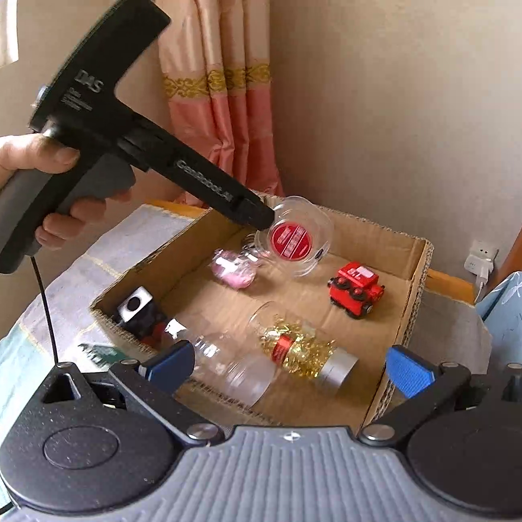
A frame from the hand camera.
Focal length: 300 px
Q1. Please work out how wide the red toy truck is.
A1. about 4.7 cm

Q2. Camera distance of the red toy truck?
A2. about 29.4 cm

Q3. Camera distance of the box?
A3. about 32.5 cm

